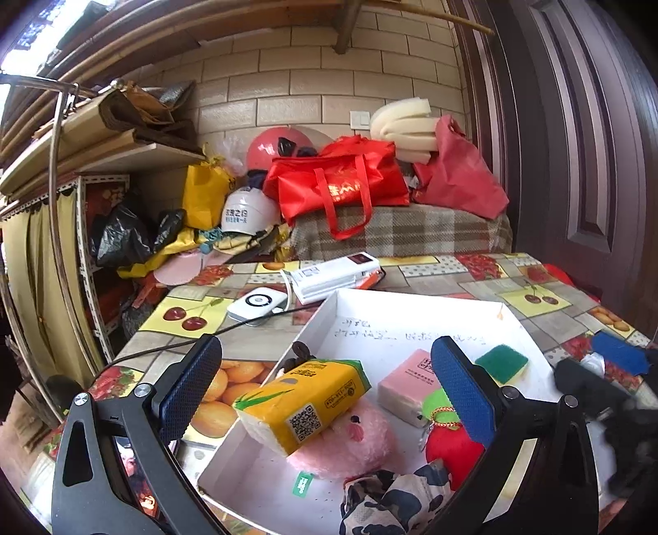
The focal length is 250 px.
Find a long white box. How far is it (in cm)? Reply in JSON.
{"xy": [333, 276], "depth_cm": 40.5}
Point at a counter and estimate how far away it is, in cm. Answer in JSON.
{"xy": [485, 284], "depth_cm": 44.3}
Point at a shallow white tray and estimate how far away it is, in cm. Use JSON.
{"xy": [411, 313], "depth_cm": 31.5}
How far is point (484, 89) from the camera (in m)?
0.664
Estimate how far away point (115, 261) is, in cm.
65.4
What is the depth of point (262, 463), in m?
0.136
